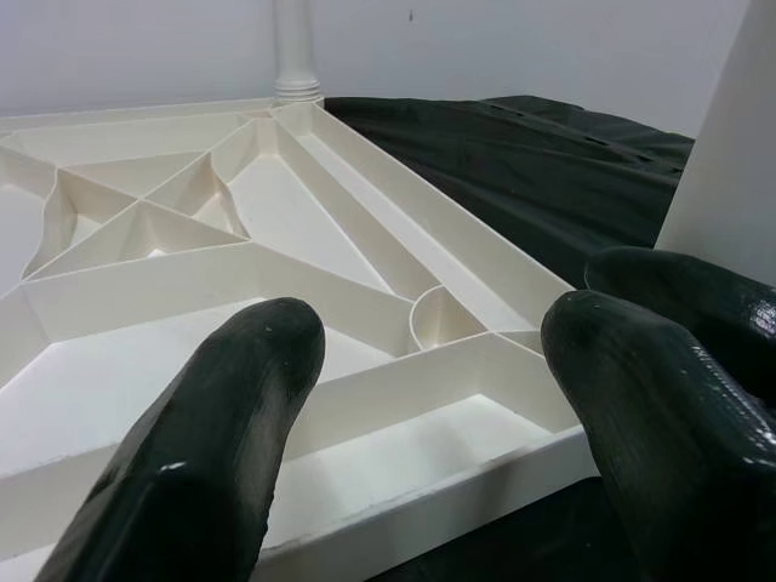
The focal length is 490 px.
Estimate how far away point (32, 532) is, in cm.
12.8
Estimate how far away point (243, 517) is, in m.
0.063
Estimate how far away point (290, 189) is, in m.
0.348
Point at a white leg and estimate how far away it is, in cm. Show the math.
Position in the image: (297, 84)
Edge pixels: (276, 51), (312, 50)
Size in pixels = √((312 − 276)² + (51 − 50)²) = 36 px
True size ≈ 3.4 cm
Depth = focal length × true size / size in pixels = 490 × 3.4 / 36 = 46.3 cm
